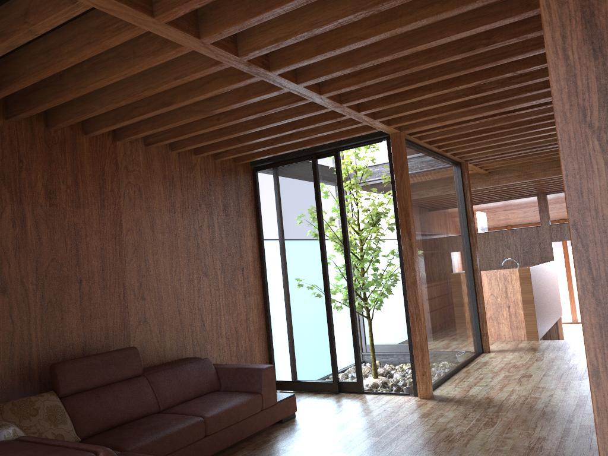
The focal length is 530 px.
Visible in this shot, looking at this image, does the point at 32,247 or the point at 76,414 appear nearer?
the point at 76,414

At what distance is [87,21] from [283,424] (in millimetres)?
3080

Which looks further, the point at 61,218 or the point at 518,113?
the point at 518,113

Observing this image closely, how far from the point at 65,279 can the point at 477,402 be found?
3.21m

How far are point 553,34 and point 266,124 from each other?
362 cm

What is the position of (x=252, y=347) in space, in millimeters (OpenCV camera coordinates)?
(-589, 1133, 5116)

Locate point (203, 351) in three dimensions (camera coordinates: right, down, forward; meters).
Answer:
(-0.94, 1.04, 4.55)

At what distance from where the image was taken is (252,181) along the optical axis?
5441 millimetres

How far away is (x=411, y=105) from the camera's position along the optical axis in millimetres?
3984

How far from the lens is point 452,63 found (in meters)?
3.26

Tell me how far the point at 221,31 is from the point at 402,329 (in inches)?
203

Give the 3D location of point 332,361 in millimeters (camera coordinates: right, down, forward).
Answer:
(189, 1221, 4934)

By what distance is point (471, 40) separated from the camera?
2921 millimetres

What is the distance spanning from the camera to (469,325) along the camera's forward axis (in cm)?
600

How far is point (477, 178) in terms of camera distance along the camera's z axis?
755 centimetres

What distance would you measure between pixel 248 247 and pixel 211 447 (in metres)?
2.22

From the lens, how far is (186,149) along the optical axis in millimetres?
4476

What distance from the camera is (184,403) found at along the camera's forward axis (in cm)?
375

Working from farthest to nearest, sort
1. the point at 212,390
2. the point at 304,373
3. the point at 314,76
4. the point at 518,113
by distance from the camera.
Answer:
the point at 304,373, the point at 518,113, the point at 212,390, the point at 314,76

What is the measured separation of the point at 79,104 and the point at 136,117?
1.16 ft

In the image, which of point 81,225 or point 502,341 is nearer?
point 81,225

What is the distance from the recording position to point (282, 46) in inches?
103

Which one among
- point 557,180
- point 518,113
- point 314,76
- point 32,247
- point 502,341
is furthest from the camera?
point 557,180
